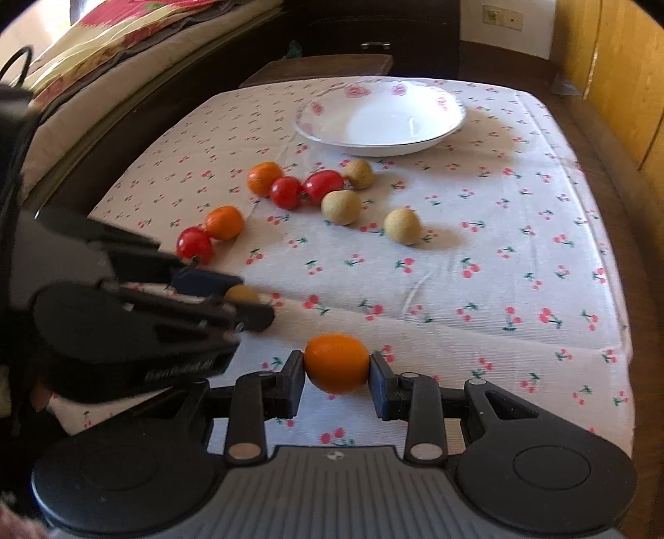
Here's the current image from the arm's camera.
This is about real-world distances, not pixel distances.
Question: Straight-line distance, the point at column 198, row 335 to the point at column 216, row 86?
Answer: about 69.8 cm

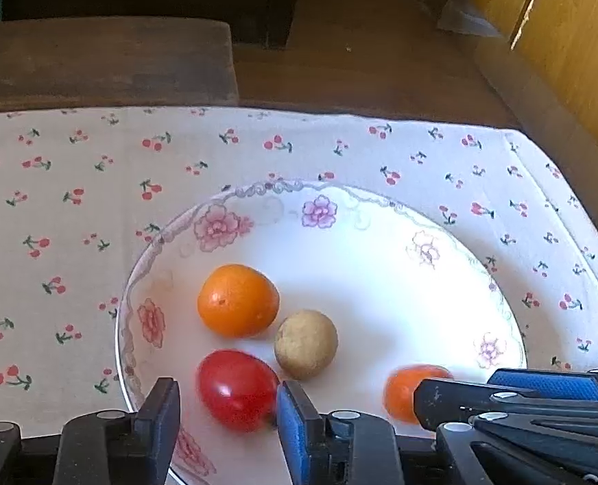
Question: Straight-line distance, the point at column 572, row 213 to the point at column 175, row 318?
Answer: about 31.7 cm

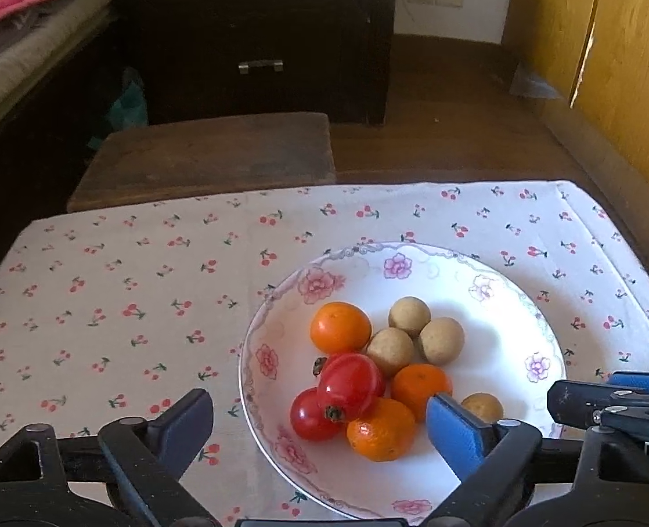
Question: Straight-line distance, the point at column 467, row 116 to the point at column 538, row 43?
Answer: about 32.9 cm

